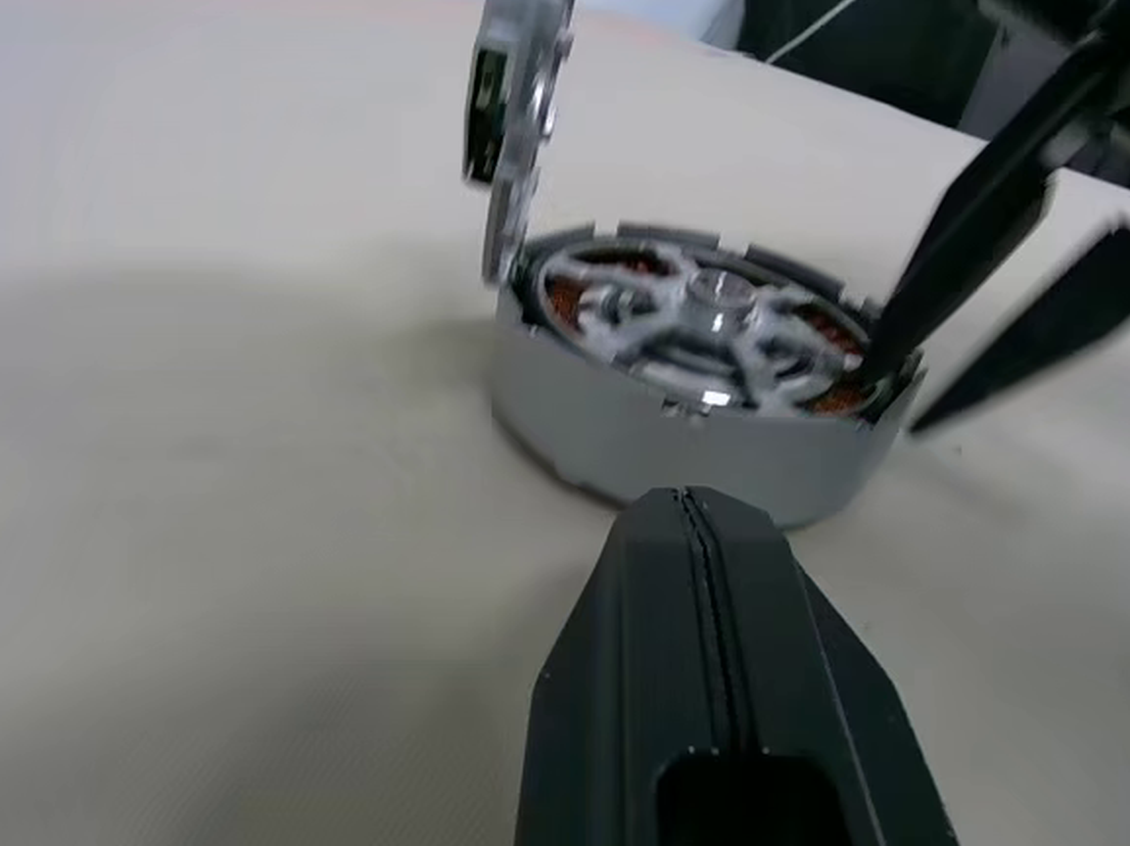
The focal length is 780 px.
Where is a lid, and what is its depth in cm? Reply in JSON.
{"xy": [523, 36], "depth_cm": 12.6}
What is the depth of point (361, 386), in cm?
17.1
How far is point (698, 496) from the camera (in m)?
0.089
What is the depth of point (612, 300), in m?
0.166
